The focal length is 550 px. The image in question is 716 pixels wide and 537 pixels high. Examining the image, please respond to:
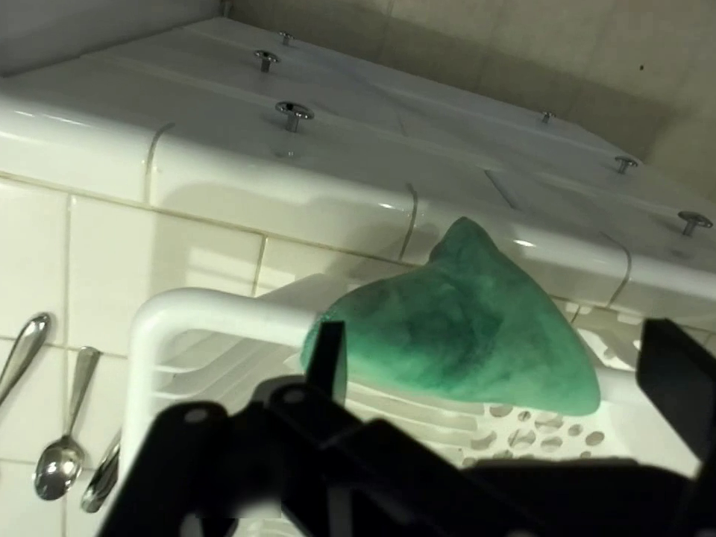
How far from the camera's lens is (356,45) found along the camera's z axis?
3.829 feet

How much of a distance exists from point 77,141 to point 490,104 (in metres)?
0.841

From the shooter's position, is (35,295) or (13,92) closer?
(13,92)

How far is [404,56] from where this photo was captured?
1.180 metres

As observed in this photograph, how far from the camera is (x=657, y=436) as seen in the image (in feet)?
1.225

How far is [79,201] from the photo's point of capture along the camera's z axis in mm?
330

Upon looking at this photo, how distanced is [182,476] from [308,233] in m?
0.259

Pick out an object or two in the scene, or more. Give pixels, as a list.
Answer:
- towel (457,329)

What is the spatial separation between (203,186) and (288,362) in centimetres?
12.3

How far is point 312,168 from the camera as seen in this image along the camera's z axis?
1.133 feet

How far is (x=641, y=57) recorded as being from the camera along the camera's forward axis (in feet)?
3.916

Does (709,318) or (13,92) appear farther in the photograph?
(709,318)

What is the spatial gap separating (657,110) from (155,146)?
127.9 cm

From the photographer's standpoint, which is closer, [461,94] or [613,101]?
[461,94]

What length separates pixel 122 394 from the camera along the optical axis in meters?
0.398

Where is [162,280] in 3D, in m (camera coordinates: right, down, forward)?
(-0.123, 0.008, 0.357)

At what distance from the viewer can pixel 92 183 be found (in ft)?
1.067

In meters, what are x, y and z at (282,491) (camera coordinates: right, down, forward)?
(-0.016, 0.047, 0.117)
